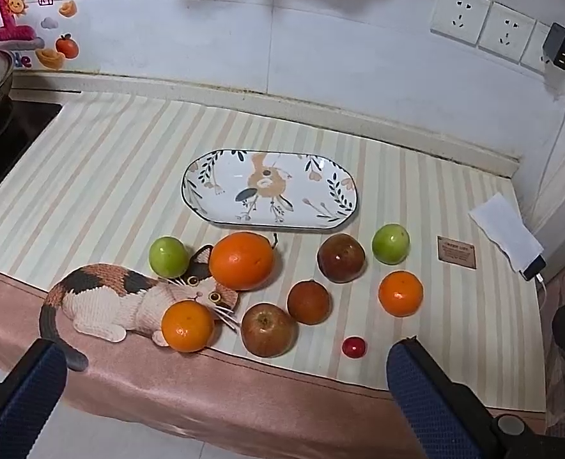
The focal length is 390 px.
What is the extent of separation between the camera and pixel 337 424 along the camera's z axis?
0.431 meters

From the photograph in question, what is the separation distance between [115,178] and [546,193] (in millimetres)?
808

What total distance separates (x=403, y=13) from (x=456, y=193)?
13.30 inches

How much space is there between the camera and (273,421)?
0.426 metres

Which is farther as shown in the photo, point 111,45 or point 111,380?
point 111,45

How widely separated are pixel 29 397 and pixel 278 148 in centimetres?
65.7

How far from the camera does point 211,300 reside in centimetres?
51.2

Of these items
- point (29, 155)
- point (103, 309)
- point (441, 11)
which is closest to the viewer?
point (103, 309)

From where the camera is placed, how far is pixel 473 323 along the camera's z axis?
1.756 ft

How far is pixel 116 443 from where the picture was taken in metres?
1.003

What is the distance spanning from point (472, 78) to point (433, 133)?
14.6 centimetres

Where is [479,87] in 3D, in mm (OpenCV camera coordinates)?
(368, -253, 622)

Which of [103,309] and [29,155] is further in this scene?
[29,155]

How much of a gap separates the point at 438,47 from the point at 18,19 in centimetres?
85.7

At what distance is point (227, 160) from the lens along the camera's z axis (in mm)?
647

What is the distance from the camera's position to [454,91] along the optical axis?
0.643m

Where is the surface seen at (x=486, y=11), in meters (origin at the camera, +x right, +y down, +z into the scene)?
(0.343, -0.343, 0.502)

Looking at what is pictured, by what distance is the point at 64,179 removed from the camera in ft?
1.997

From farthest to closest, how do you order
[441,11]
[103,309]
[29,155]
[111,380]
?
[29,155] → [441,11] → [103,309] → [111,380]

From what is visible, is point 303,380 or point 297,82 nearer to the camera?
point 303,380

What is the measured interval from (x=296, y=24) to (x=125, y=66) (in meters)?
0.372

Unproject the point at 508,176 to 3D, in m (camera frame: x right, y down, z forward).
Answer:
(0.494, -0.110, 0.744)

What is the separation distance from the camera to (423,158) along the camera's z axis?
740mm
